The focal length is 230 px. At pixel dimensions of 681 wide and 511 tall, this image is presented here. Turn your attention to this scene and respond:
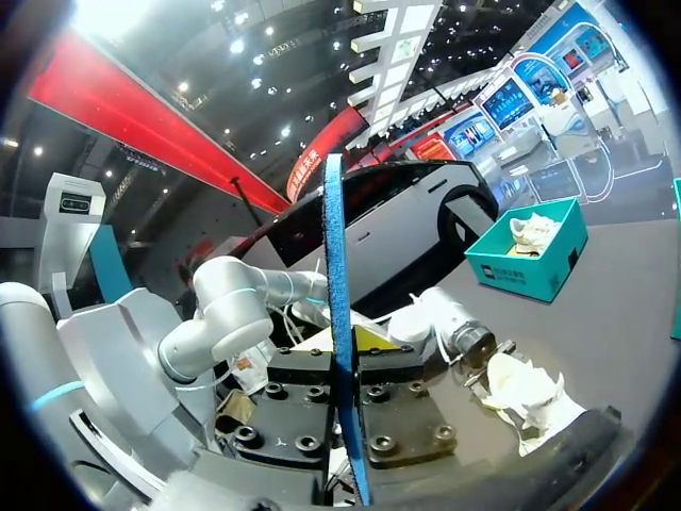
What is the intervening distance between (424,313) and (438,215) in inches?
97.77

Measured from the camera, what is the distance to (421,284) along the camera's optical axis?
9.021 ft

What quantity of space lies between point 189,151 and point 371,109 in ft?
18.53

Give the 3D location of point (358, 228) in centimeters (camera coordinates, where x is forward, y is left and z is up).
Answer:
(270.2, -15.2, 20.0)

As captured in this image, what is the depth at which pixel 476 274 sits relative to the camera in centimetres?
72.9

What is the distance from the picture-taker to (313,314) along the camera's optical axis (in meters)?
0.70

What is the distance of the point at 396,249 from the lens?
8.953 ft

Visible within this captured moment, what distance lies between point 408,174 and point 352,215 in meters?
0.91

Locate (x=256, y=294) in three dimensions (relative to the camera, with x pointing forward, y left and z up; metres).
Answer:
(0.421, 0.177, -0.099)

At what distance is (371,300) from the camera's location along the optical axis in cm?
275.1

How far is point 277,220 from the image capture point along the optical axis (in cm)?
280.1

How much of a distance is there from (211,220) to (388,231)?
537.5cm

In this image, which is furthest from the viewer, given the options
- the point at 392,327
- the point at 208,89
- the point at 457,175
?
the point at 208,89

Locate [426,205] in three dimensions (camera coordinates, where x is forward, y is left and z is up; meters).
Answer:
(2.716, -1.026, 0.496)

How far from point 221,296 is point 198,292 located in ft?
0.20

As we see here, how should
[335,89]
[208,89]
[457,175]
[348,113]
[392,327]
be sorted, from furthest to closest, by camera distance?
[348,113] > [335,89] > [208,89] > [457,175] > [392,327]

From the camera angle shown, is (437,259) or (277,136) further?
(277,136)

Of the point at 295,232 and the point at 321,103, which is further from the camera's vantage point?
the point at 321,103

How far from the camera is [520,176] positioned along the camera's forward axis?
4.35 metres

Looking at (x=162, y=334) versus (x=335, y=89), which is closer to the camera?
(x=162, y=334)

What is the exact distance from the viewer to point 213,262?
1.278ft

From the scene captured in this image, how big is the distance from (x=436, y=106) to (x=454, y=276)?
8377 mm

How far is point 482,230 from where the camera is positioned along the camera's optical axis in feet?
2.94
